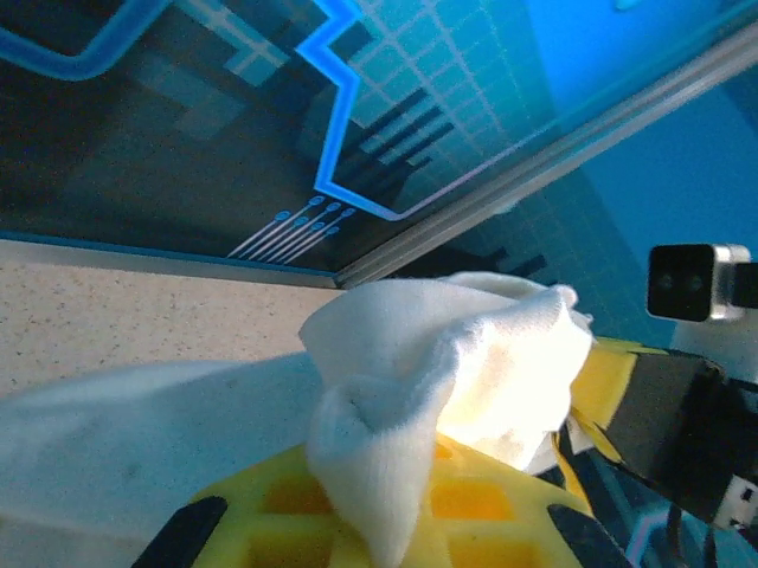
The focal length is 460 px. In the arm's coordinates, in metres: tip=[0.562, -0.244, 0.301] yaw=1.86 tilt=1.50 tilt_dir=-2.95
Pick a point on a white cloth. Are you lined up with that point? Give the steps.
White cloth: at (469, 340)
Where the gripper would land if lowered vertically: below the image
Gap right in the image ≈ -0.006 m
Gap up in the image ≈ 0.011 m
Image right, in the arm's axes = (cos(yaw), sin(yaw)) = (cos(1.86), sin(1.86)) = (-0.285, 0.958)
Image up, in the arm's axes = (-sin(yaw), cos(yaw)) = (-0.958, -0.285)
Move = gap right × image right + gap up × image up = -0.006 × (-0.285, 0.958) + 0.011 × (-0.958, -0.285) = (-0.009, -0.009) m
Target = tip + move = (0.562, -0.244) + (-0.009, -0.009) = (0.553, -0.253) m
Distance to move = √((-0.009)² + (-0.009)²) = 0.013 m
Lined up (within 0.02 m)? 0.013 < 0.02, so yes
